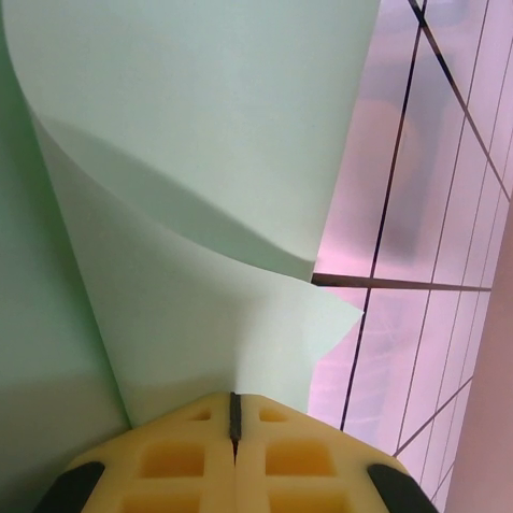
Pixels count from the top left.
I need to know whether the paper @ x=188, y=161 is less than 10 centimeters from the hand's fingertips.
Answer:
Yes
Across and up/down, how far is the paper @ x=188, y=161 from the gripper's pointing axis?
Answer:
0.9 centimeters left / 5.4 centimeters up
